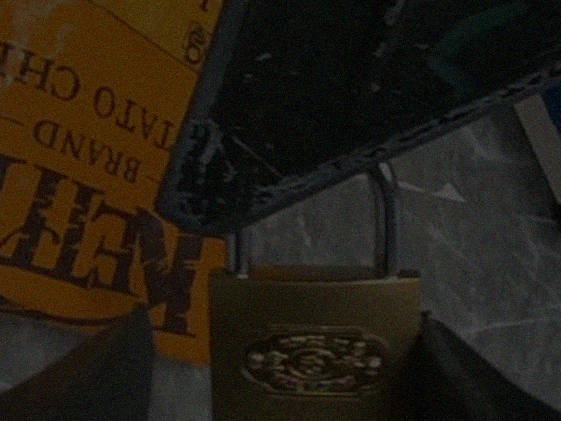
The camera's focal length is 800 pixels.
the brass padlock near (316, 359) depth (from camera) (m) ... 0.13
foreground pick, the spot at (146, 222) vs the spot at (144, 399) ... spot at (144, 399)
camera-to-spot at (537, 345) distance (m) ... 0.54
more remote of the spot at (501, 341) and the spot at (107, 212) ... spot at (501, 341)
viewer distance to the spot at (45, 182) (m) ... 0.31
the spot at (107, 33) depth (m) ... 0.32
